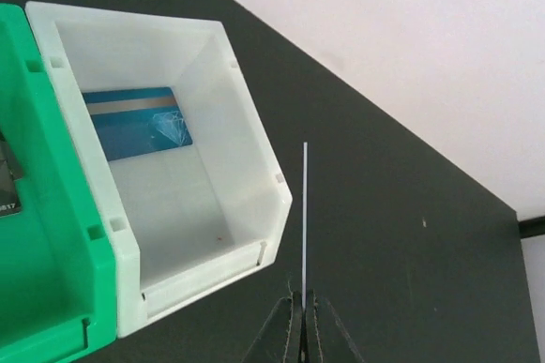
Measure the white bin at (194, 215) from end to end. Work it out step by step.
Physical size ≈ 18.3 cm
Opposite edges: (132, 14), (212, 291)
Apparent size = √((212 − 132)² + (291 − 14)²) = 288 px
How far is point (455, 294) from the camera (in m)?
0.496
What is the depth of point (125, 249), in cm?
17.8
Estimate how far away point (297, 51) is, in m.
0.453
